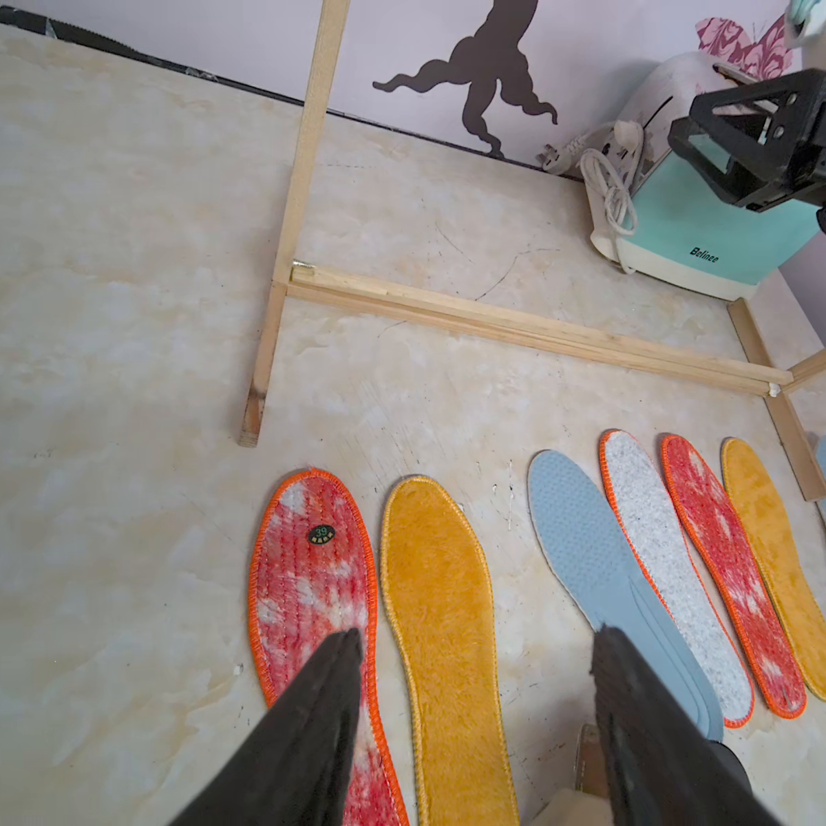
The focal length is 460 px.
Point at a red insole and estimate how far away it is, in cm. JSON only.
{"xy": [705, 509], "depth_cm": 45.9}
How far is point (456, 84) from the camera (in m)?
0.576
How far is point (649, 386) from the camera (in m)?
0.523
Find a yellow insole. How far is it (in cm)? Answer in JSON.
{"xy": [433, 563], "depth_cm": 33.5}
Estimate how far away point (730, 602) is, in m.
0.417
